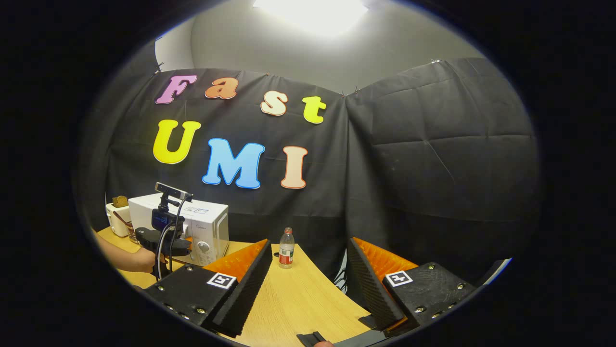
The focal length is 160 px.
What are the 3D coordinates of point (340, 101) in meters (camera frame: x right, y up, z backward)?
(0.240, 0.644, -1.025)

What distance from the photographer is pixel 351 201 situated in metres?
0.821

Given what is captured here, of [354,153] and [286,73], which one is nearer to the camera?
[354,153]

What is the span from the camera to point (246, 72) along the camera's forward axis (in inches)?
34.27

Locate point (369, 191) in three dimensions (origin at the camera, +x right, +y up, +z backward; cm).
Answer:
(31.6, -8.6, -75.2)

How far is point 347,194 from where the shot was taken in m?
0.850

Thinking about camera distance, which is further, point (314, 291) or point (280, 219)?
point (280, 219)

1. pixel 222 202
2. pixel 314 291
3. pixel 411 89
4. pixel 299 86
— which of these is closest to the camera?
pixel 314 291

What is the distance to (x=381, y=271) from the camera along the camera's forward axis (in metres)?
0.079

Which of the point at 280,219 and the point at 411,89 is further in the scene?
the point at 280,219

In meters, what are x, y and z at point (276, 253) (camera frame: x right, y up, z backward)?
(-0.156, -0.425, -0.658)

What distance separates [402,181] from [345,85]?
124.0cm

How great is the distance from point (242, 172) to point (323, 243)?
718 mm

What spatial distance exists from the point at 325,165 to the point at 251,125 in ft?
1.798

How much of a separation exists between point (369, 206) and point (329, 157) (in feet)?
1.424

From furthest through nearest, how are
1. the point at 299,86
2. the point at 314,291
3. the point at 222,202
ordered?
1. the point at 299,86
2. the point at 222,202
3. the point at 314,291

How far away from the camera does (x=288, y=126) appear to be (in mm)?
932

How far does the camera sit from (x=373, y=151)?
72.6 centimetres

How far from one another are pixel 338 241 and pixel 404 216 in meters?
0.550

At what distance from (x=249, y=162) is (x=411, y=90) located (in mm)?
976

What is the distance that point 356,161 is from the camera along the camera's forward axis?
84.4 cm

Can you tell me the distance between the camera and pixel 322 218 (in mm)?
938

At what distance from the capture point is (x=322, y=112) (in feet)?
3.353
